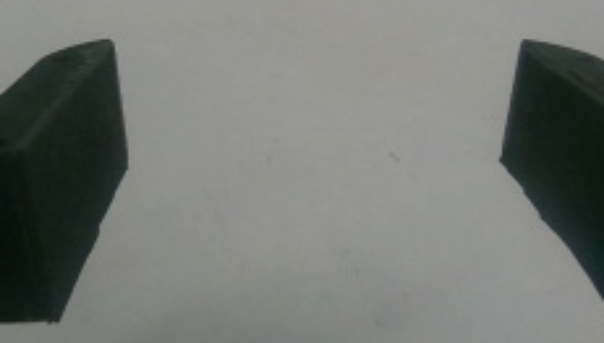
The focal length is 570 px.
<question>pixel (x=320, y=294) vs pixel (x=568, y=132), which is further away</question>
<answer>pixel (x=320, y=294)</answer>
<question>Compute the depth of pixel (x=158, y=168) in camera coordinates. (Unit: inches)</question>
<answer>6.8 in</answer>
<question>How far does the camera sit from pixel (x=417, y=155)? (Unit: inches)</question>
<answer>7.6 in</answer>
